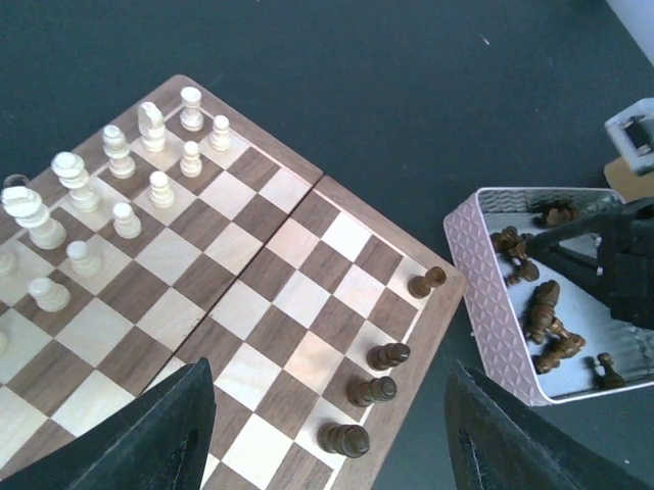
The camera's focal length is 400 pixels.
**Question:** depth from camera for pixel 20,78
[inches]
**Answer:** 12.1 in

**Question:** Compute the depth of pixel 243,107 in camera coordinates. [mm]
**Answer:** 356 mm

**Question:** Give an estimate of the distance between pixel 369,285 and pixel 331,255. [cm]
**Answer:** 3.5 cm

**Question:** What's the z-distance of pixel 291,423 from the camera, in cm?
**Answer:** 24.1 cm

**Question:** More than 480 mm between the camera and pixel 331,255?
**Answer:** nope

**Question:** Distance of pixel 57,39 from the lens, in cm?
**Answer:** 33.2 cm

